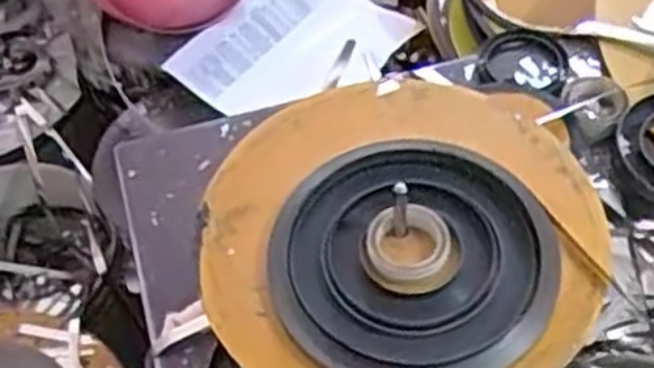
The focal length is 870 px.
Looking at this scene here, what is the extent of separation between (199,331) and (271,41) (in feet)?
1.71

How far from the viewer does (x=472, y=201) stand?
0.64m

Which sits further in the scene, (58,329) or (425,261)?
(58,329)

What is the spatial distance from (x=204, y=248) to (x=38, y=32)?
30.23 inches

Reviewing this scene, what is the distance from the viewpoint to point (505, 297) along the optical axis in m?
0.58

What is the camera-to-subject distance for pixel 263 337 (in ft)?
1.95

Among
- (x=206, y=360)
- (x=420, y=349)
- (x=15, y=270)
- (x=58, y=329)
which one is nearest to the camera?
(x=420, y=349)

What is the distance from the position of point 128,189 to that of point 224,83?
32.3 centimetres

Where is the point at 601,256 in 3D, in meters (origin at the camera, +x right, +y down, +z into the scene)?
(0.198, 0.052, 0.617)

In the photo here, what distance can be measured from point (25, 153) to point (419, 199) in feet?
2.44

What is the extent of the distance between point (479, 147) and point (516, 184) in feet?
0.14

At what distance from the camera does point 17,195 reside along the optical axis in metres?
1.21

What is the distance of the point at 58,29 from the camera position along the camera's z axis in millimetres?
1292

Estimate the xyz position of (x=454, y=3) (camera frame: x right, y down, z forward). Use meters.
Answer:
(0.149, -0.211, 1.021)

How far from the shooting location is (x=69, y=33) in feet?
4.09

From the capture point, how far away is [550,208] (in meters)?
0.64

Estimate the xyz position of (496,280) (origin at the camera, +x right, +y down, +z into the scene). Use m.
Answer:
(0.117, 0.067, 0.593)

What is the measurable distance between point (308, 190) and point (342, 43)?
48.3 cm

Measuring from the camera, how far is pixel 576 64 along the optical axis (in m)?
0.79

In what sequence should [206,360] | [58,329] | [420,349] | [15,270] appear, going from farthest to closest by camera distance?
[15,270] > [58,329] > [206,360] > [420,349]

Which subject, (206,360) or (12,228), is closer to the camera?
(206,360)

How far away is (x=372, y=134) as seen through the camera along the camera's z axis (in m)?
0.68
